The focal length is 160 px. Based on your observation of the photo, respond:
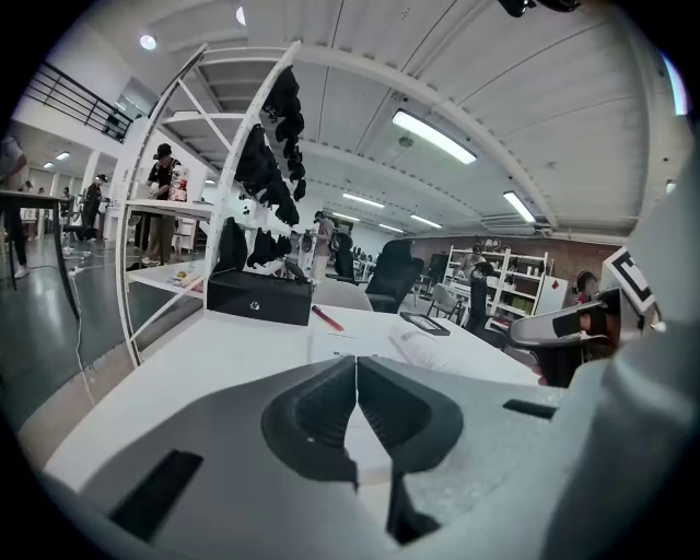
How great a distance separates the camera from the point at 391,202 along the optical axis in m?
4.66

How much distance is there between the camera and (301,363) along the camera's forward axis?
23.2cm

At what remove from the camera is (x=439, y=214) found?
15.054 feet

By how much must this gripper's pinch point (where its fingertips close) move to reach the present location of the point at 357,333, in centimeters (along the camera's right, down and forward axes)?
(0.0, 7.9, 25.9)

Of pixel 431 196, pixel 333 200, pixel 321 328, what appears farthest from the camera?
pixel 333 200

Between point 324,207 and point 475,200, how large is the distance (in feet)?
13.41

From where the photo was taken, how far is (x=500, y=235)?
140.43 inches

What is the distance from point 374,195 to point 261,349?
495.4 centimetres

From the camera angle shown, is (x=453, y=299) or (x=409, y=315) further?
(x=453, y=299)

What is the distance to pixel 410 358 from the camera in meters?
0.28

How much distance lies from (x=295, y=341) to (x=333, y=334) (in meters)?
0.07

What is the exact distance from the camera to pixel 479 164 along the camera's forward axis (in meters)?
1.95

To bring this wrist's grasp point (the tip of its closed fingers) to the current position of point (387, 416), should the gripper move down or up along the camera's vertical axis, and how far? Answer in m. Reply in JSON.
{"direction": "down", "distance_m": 0.022}

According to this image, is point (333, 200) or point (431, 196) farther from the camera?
point (333, 200)

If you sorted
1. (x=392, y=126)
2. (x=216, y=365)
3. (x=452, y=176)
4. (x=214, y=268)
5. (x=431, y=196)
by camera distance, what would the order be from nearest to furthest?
1. (x=216, y=365)
2. (x=214, y=268)
3. (x=392, y=126)
4. (x=452, y=176)
5. (x=431, y=196)

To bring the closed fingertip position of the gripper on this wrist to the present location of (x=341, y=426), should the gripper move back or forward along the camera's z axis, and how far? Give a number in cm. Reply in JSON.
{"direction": "back", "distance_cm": 3.0}

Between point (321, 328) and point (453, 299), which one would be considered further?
point (453, 299)

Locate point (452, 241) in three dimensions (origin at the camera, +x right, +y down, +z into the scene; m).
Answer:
(3.207, -1.132, 4.836)

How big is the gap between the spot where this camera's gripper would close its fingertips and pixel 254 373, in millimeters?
181

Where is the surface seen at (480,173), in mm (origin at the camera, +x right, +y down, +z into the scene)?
(2187, -1769, 2140)

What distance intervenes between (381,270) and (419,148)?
2.29m

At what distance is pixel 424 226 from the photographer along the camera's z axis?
5069 mm

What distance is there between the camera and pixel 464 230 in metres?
4.51

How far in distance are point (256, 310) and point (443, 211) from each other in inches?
204.18

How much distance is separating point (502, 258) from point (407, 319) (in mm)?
4507

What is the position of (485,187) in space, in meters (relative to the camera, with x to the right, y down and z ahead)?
(2.564, -1.727, 2.477)

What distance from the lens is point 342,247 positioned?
1.51m
